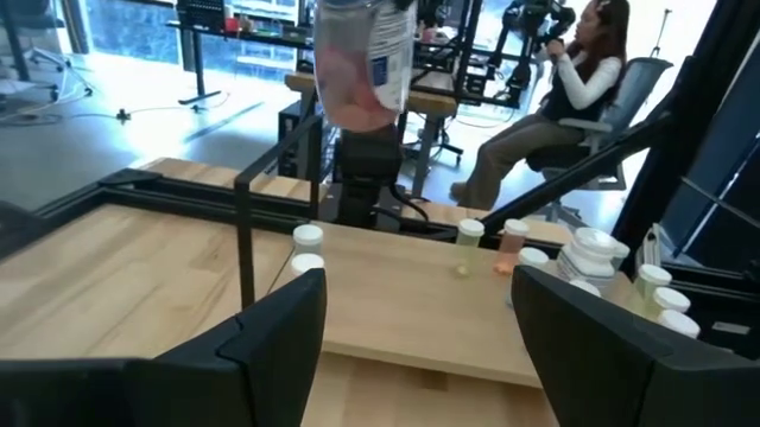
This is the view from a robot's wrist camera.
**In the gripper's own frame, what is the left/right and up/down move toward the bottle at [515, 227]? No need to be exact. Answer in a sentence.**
The in-plane displacement from the gripper axis to the bottle at [515, 227] amounts to 13 cm right and 10 cm down.

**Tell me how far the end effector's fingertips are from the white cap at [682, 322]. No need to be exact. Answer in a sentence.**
The straight-line distance between the gripper tips and the white cap at [682, 322] is 31 cm.

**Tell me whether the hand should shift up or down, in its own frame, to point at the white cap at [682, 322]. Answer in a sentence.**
For pointing at the white cap at [682, 322], the required vertical shift in the end effector's frame is down.

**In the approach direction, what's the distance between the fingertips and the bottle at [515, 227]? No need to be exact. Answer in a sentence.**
Along the tool axis, the bottle at [515, 227] sits beyond the tool tip by 29 cm.

